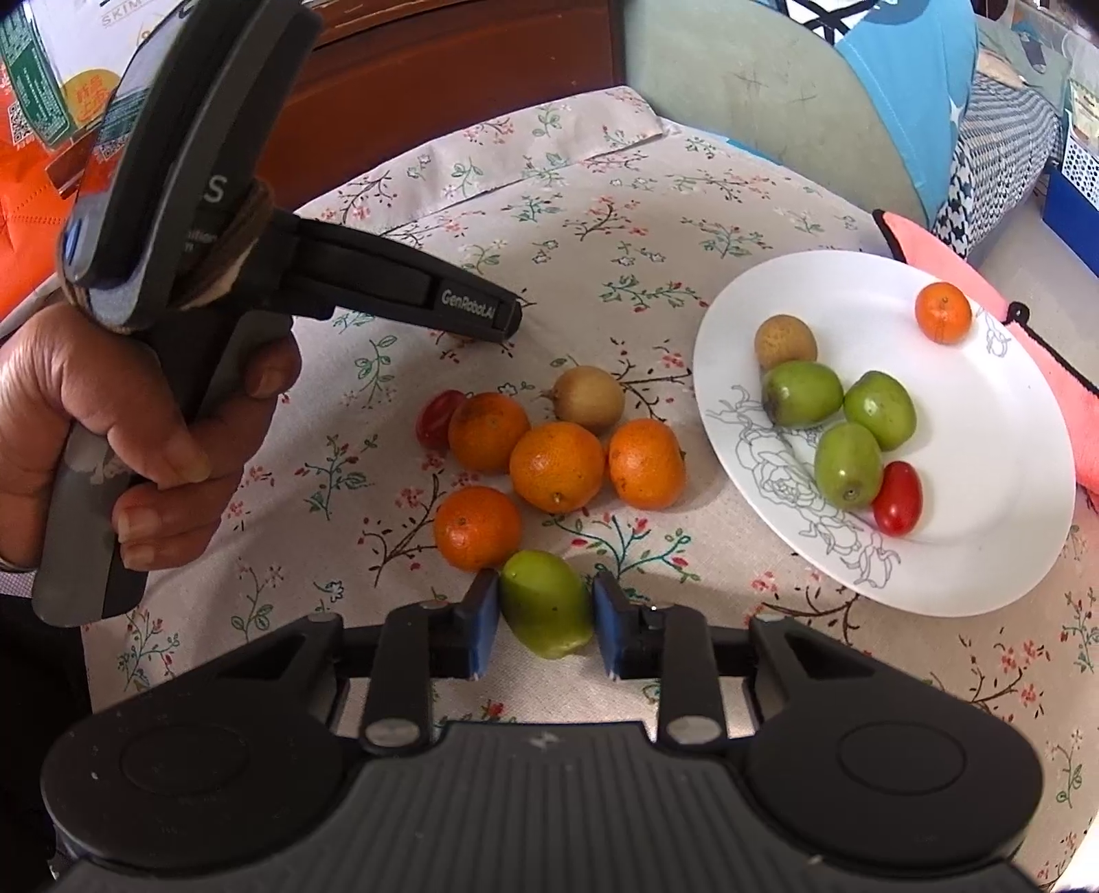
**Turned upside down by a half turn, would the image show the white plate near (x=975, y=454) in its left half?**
yes

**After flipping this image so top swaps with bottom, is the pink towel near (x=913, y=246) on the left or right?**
right

